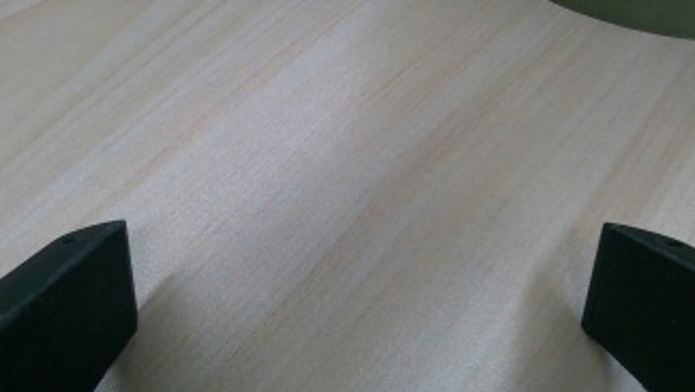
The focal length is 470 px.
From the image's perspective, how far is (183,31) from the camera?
0.439 feet

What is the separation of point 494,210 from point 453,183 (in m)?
0.012

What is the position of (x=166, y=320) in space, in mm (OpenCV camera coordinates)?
(-38, 26, 95)

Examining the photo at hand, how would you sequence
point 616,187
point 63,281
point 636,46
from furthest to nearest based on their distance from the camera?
1. point 636,46
2. point 616,187
3. point 63,281

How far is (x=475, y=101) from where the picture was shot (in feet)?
0.419

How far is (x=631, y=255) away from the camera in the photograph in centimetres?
8.0

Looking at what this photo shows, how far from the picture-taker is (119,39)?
0.430 ft

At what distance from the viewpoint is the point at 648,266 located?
0.251 ft

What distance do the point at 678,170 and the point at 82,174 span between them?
14.8 centimetres

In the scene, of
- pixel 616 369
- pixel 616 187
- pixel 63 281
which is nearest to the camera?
pixel 63 281

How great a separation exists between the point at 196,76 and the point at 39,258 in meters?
0.074

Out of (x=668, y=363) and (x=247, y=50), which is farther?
(x=247, y=50)

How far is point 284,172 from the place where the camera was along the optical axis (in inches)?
4.48

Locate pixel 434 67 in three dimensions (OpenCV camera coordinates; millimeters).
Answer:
(24, -36, 133)

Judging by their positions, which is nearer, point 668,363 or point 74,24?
point 668,363

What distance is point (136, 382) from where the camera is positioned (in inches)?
3.52

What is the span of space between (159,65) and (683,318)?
129mm

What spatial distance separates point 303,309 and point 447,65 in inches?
3.12

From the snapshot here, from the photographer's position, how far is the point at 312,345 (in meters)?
0.095

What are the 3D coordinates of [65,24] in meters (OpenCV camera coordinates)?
(-0.084, -0.051, 0.133)

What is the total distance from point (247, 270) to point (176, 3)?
0.294 ft

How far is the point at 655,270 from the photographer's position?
0.075 m

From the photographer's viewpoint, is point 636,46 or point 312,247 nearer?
point 312,247
